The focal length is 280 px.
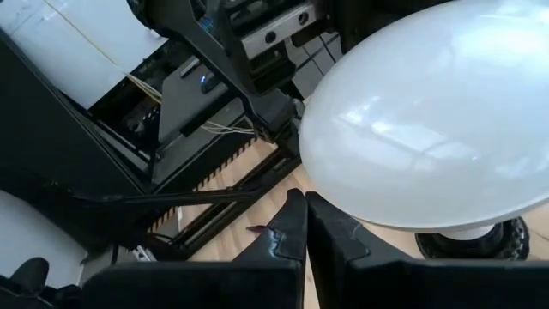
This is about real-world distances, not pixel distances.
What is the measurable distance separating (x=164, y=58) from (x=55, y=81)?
901mm

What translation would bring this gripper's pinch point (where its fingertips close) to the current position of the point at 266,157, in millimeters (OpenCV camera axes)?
(-42, -14, 528)

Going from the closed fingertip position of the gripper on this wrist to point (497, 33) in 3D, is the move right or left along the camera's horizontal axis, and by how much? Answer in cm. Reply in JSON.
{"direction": "right", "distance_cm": 7.2}

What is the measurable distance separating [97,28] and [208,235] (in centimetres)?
225.0

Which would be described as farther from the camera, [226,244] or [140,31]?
[140,31]

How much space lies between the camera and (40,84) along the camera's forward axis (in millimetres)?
1971

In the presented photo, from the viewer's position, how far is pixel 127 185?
7.263 feet

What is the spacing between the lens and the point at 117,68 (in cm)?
231.3

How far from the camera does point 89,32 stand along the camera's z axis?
2.101 m

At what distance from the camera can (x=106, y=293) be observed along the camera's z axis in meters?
0.036

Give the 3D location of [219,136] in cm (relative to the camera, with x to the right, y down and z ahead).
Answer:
(-52.7, -16.0, 239.7)

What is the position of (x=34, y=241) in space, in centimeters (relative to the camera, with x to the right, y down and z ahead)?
(-201.2, 70.5, 225.3)

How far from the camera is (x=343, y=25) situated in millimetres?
142

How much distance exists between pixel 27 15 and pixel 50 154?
3.298ft

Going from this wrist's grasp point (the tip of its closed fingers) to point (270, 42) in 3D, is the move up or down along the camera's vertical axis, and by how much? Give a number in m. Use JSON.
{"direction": "up", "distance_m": 0.076}

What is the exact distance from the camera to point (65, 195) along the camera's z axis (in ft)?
1.473

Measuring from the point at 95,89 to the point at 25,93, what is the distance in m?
0.491

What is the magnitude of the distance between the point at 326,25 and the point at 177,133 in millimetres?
753

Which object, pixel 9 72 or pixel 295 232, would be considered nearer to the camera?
pixel 295 232

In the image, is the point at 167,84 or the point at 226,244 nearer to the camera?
the point at 226,244

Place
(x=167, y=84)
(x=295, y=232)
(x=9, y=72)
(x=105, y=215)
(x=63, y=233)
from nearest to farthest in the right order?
1. (x=295, y=232)
2. (x=105, y=215)
3. (x=167, y=84)
4. (x=9, y=72)
5. (x=63, y=233)

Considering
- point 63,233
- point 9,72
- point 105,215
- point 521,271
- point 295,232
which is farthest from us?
point 63,233

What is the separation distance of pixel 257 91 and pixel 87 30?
2.583m

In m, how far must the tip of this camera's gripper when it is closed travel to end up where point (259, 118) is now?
0.401

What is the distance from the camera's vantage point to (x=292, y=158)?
587 mm

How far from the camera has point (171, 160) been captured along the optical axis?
9.124 feet

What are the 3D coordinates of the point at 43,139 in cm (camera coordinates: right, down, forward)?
(-176.9, -11.9, 205.1)
